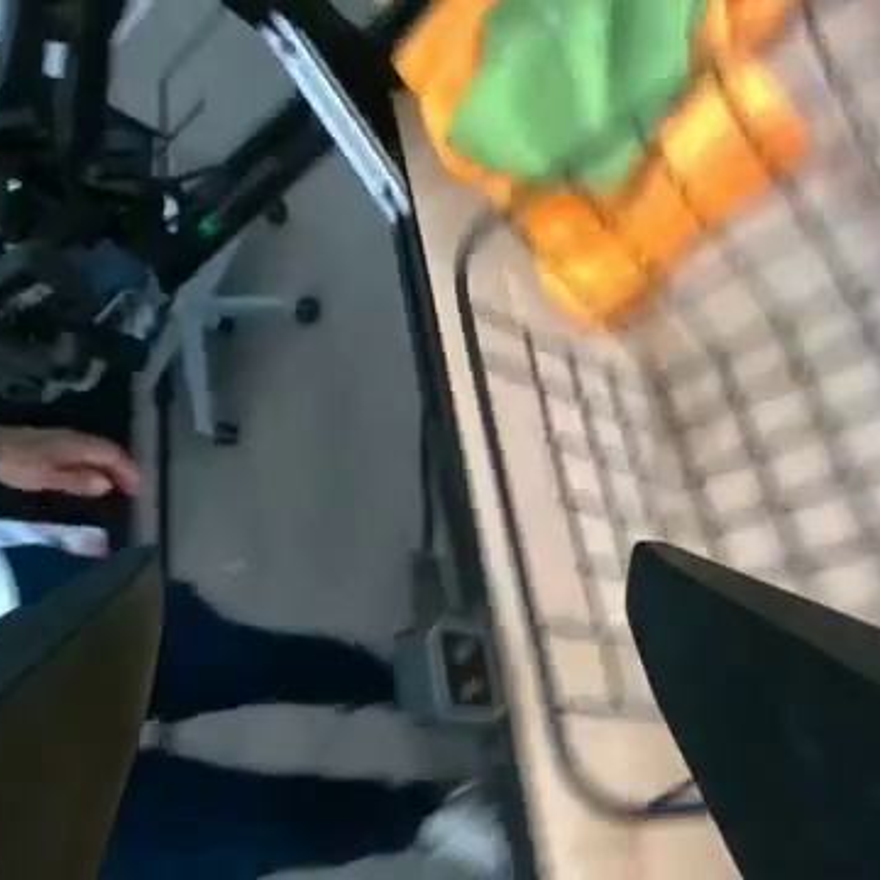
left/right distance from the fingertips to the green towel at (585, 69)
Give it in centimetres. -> 11.8 cm right
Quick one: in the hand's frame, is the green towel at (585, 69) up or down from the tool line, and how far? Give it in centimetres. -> 9.3 cm up
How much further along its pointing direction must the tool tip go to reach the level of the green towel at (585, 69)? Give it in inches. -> Approx. 13.5 in
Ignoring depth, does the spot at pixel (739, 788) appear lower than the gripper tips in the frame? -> Yes
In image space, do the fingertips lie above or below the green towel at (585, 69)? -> Below
